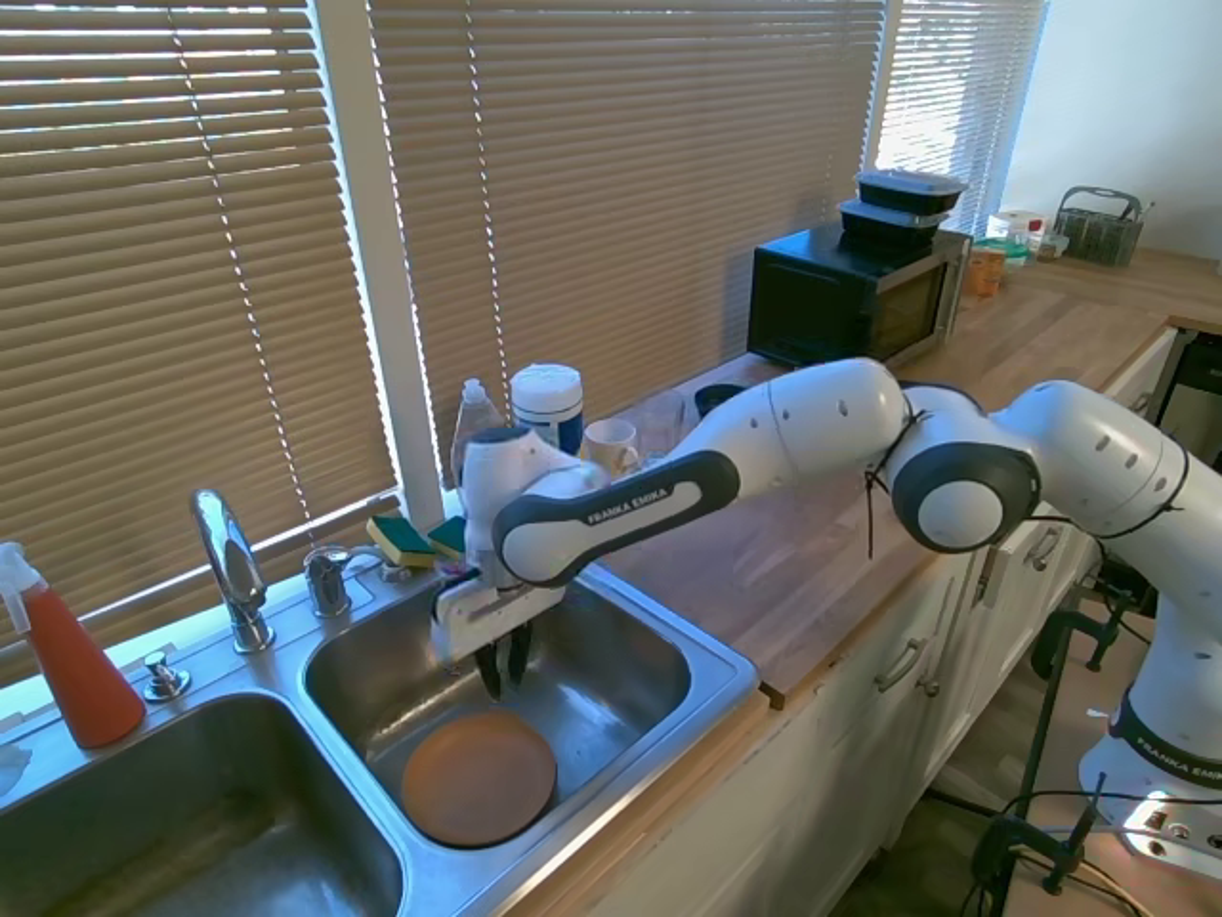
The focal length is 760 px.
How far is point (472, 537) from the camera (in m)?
0.88
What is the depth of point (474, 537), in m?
0.88
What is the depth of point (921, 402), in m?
0.75
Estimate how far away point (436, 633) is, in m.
0.88
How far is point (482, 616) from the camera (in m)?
0.90
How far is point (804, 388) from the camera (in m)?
0.73
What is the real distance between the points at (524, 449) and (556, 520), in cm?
12.5
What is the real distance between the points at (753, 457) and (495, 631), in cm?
39.3
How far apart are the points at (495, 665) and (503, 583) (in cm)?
12.9
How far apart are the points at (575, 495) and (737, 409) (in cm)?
19.0
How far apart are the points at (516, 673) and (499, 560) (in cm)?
19.8
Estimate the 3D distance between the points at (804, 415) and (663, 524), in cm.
17.0
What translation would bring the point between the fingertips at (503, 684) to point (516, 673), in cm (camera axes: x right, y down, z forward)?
1.7, -1.5, 0.0
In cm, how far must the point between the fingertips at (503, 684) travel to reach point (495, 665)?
5.4
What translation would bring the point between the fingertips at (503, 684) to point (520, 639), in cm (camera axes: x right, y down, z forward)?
2.4, -6.3, -1.6
